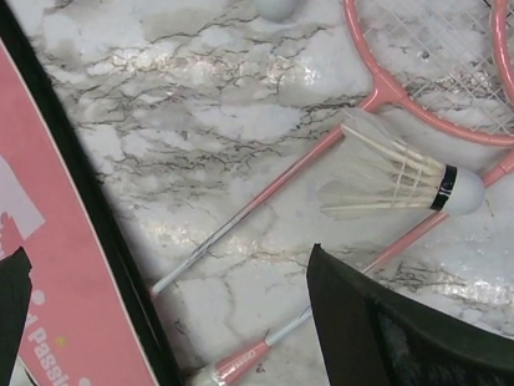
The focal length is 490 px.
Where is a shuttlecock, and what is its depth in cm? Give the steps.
Location: (385, 174)
Edges: (341, 161), (475, 207)
Apparent span = sqrt((475 - 341)^2 + (207 - 161)^2) = 142 px
Real span ≈ 7.6 cm
Distance = focal length * real span / apparent span = 490 * 7.6 / 142 = 26.2 cm
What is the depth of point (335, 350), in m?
0.122
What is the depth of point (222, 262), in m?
0.365
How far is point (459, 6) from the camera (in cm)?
27.6
